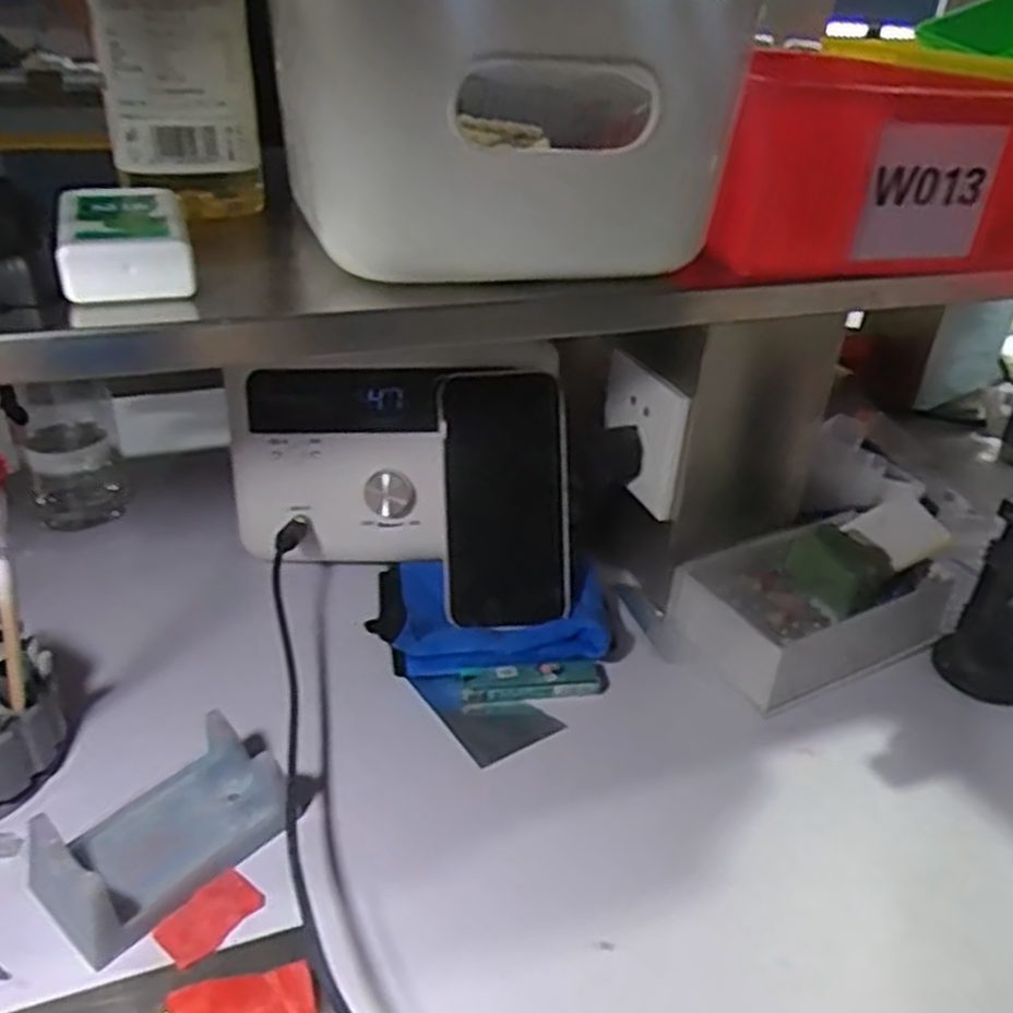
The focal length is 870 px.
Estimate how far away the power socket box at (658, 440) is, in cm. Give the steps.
Edge pixels: (615, 350), (667, 521)
Physical size ≈ 11.6 cm
Size in the image = sqrt((667 - 615)^2 + (521 - 350)^2) = 179 px
Depth = focal length * physical size / size in the image = 870 * 11.6 / 179 = 56.4 cm
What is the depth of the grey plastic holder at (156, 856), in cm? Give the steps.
Edge pixels: (46, 909), (264, 743)
Physical size ≈ 12.4 cm
Size in the image = sqrt((264 - 46)^2 + (909 - 743)^2) = 274 px
Depth = focal length * physical size / size in the image = 870 * 12.4 / 274 = 39.4 cm
